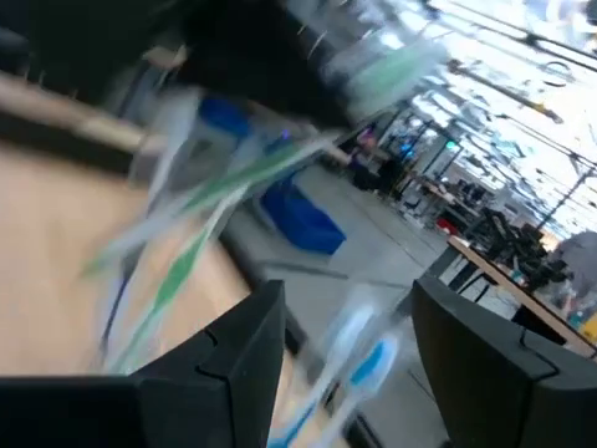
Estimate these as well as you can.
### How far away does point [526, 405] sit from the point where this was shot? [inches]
About 2.3 inches from the camera.

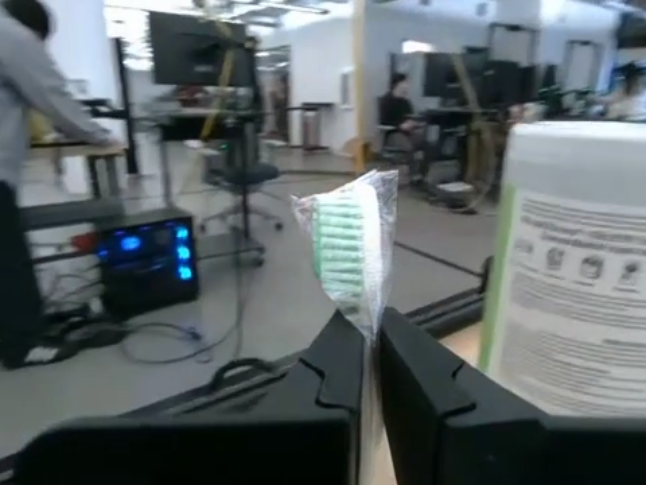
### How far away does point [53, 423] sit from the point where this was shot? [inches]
About 59.1 inches from the camera.

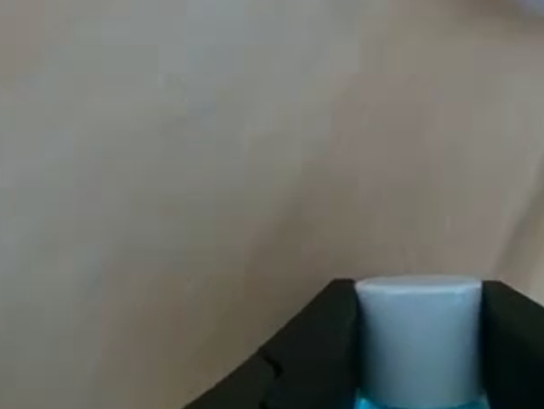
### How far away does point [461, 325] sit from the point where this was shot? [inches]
About 3.5 inches from the camera.

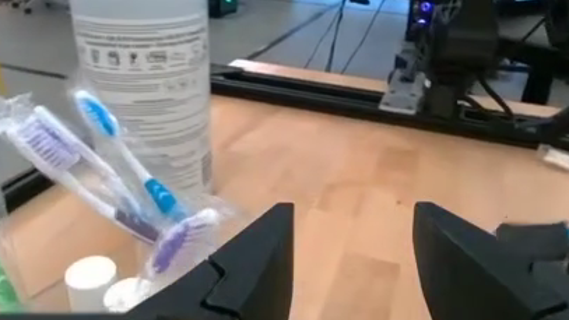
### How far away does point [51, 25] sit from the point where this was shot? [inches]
About 166.5 inches from the camera.

